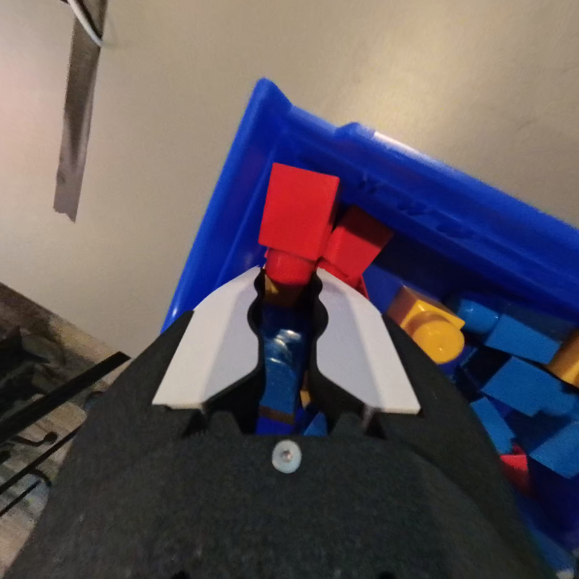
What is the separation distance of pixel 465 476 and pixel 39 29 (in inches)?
14.27

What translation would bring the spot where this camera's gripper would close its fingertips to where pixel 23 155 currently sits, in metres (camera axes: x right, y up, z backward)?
(-0.243, 0.113, -0.079)

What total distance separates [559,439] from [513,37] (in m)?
0.250

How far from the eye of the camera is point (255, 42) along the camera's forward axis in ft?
0.541

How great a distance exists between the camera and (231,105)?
17.8cm

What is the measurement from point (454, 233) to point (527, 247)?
29 mm

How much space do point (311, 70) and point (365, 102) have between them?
42mm

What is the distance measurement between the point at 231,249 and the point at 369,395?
0.093m

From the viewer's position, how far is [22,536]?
204.5 centimetres

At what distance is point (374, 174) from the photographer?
0.101 meters

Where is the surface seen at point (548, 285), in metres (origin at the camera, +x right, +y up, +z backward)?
(0.128, 0.002, -0.120)

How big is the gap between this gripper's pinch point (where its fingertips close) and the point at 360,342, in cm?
7.2

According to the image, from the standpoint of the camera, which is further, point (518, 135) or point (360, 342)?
point (518, 135)

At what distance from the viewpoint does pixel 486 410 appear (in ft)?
0.538

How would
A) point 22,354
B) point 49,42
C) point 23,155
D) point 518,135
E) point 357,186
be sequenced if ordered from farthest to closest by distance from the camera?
1. point 22,354
2. point 23,155
3. point 49,42
4. point 518,135
5. point 357,186

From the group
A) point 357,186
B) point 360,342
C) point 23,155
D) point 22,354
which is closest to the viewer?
point 360,342

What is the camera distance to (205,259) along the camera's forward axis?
10.8cm

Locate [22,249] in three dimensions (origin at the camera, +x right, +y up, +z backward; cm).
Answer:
(-27.8, 4.2, -25.2)

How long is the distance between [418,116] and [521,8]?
6.8 centimetres

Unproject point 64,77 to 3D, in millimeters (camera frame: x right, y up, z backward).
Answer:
(-182, 171, -196)

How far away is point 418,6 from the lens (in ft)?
0.473

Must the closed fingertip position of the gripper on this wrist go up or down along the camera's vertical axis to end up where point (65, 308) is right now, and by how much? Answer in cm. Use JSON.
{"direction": "down", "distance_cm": 3.1}

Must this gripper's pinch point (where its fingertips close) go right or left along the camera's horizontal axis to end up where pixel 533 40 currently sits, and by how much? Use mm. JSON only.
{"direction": "right", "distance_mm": 140}

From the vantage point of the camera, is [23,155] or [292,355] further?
[23,155]

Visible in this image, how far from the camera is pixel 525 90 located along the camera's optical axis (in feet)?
0.476

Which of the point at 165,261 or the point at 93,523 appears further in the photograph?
the point at 165,261

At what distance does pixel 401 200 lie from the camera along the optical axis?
0.112 metres
